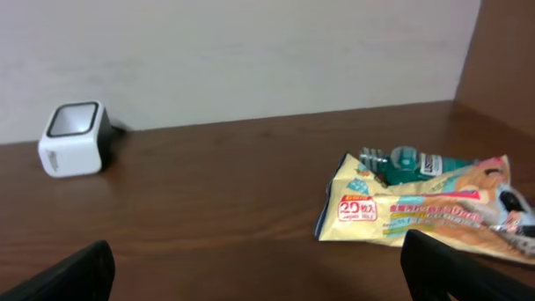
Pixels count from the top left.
Question: 40 centimetres forward along the gripper axis — would that still leave it short of the packet located at (x=463, y=206)?
Answer: no

Question: Could you work out how far sideways the hand must move to line up with the packet located at (x=463, y=206)? [cm] Say it as you would aloud.
Answer: right by twenty centimetres

